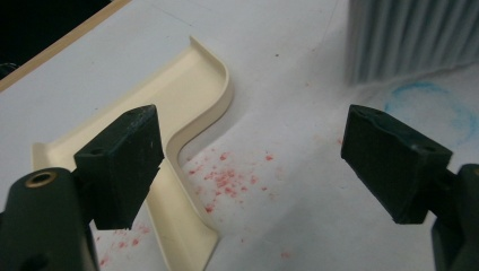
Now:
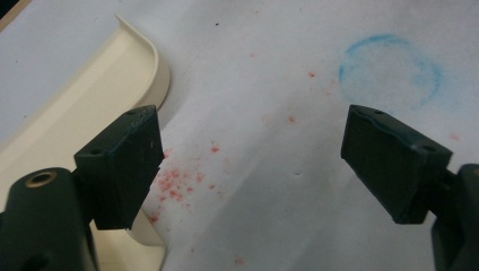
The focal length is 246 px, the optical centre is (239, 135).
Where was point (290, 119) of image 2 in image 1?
[339, 141]
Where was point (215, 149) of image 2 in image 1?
[269, 158]
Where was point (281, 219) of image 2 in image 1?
[326, 224]
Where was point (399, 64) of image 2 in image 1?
[438, 109]
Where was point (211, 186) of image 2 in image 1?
[264, 188]
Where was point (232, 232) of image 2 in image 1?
[280, 229]
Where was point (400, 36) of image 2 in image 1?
[441, 86]
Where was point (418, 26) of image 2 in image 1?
[457, 80]
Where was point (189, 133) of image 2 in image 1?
[246, 142]
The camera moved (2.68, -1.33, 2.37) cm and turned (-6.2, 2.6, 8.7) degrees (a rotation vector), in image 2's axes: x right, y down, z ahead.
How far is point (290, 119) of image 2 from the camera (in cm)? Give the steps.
In image 1: (339, 141)
Lens distortion: small
With the camera's turn undone = (339, 141) rotated by (6.2, -2.6, -8.7) degrees = (325, 100)
Parallax in x = 325 - 290 = 35 px
Pixels from centre = 325 - 239 = 86 px
Depth = (focal length * move right - pixels from centre * move ahead) / parallax = (246 * 2.68 - 86 * 2.37) / 35 = (659.28 - 203.82) / 35 = 455.46 / 35 = 13.0 cm
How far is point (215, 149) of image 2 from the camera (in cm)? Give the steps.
In image 1: (269, 158)
Lens distortion: small
With the camera's turn undone = (269, 158) rotated by (6.2, -2.6, -8.7) degrees = (259, 127)
Parallax in x = 259 - 215 = 44 px
Pixels from centre = 259 - 239 = 20 px
Depth = (focal length * move right - pixels from centre * move ahead) / parallax = (246 * 2.68 - 20 * 2.37) / 44 = (659.28 - 47.4) / 44 = 611.88 / 44 = 13.9 cm
